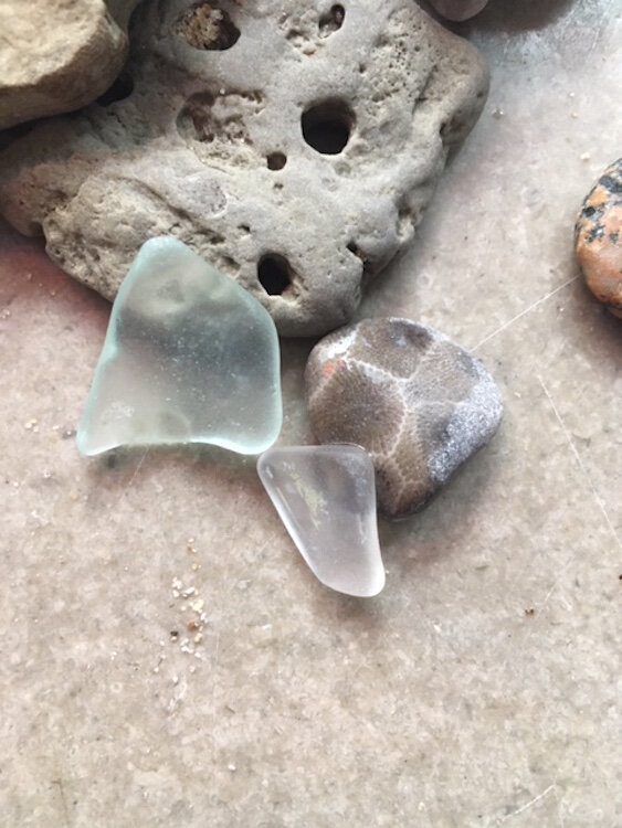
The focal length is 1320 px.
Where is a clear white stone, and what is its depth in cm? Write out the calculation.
Pixel: (328, 512)
Endpoints: (295, 446), (370, 595)
Apparent span = √((370 - 295)² + (595 - 446)²) = 167 px
True span ≈ 2.0 cm
Distance from the camera = focal length · true span / apparent span = 1320 · 2.0 / 167 = 15.8 cm
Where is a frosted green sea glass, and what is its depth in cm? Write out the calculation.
Pixel: (183, 361)
Endpoints: (179, 443), (188, 248)
Apparent span = √((188 - 179)² + (443 - 248)²) = 195 px
True span ≈ 2.4 cm
Distance from the camera = focal length · true span / apparent span = 1320 · 2.4 / 195 = 16.2 cm
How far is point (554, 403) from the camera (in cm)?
16.8
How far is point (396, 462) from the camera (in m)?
0.160
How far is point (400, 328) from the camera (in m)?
0.164
